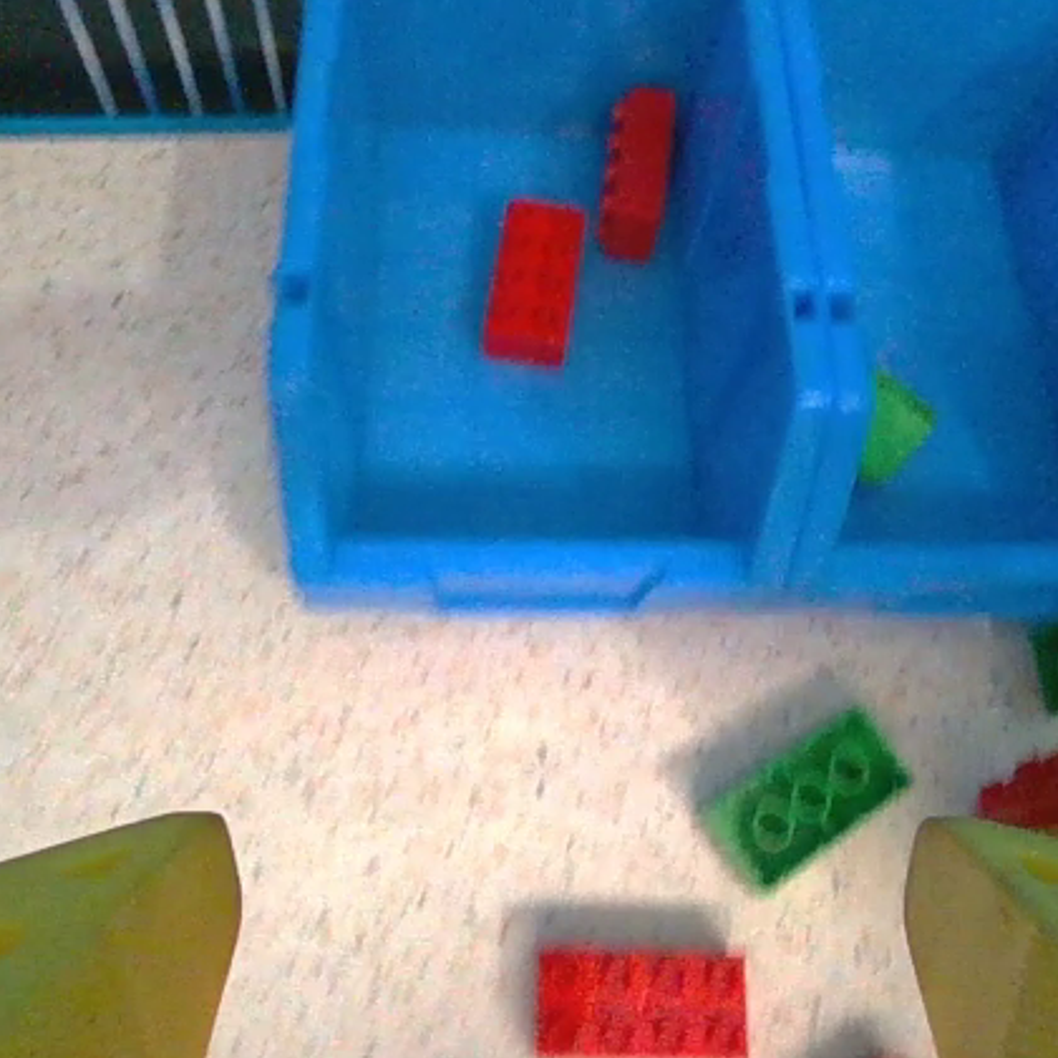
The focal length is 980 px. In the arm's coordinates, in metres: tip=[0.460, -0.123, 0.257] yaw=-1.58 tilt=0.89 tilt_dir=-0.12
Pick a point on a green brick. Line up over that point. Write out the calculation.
Green brick: at (787, 812)
Spot straight below the gripper: (473, 917)
Error right in the image ≈ 0.100 m
Error up in the image ≈ 0.032 m
Image right, in the arm's axes = (cos(yaw), sin(yaw)) = (cos(-1.58), sin(-1.58)) = (-0.009, -1.000)
Image up, in the arm's axes = (-sin(yaw), cos(yaw)) = (1.000, -0.009)
Move = error right × image right + error up × image up = 0.100 × (-0.009, -1.000) + 0.032 × (1.000, -0.009) = (0.031, -0.100) m
Target = tip + move = (0.460, -0.123) + (0.031, -0.100) = (0.491, -0.223) m
Length of the move = √(0.031² + (-0.100)²) = 0.105 m
Lined up to begin with (within 0.02 m)? 0.105 ≥ 0.02, so no
